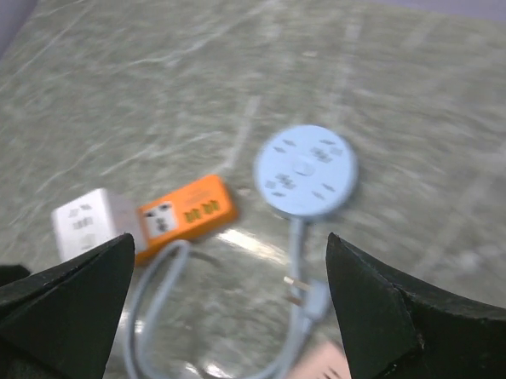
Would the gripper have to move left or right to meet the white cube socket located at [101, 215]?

Left, judging by the image.

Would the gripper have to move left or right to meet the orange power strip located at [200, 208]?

Left, judging by the image.

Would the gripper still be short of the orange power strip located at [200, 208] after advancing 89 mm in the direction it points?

Yes

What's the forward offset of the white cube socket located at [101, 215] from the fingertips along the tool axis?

11.0 cm or so.

